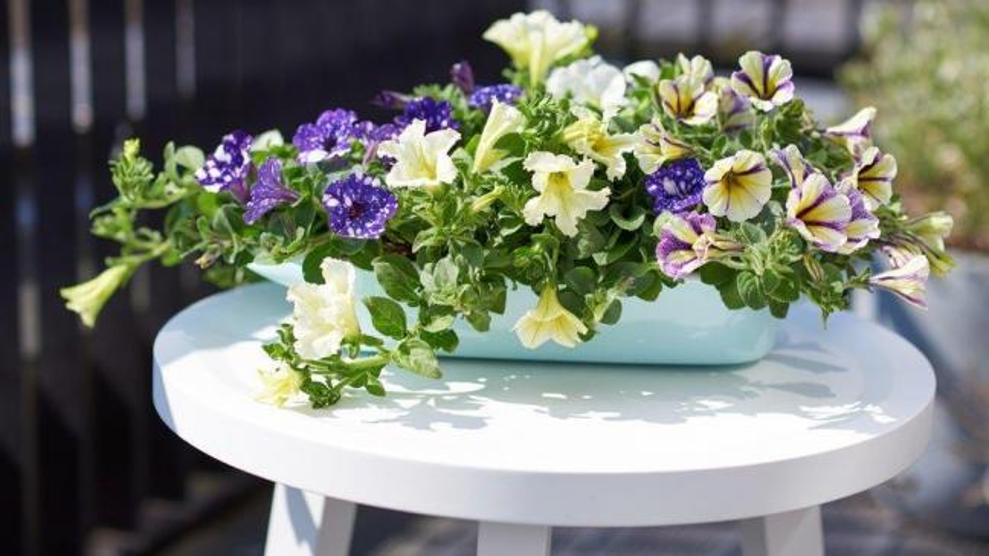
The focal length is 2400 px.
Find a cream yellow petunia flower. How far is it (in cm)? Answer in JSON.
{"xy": [536, 40], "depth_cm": 150.9}
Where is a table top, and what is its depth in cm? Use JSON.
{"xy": [563, 425], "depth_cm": 132.6}
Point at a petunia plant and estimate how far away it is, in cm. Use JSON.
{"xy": [527, 208], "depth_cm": 130.3}
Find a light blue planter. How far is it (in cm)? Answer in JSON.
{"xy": [624, 341], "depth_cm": 141.7}
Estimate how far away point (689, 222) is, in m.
1.310
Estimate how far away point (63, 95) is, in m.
2.000
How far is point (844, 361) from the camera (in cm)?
147.9
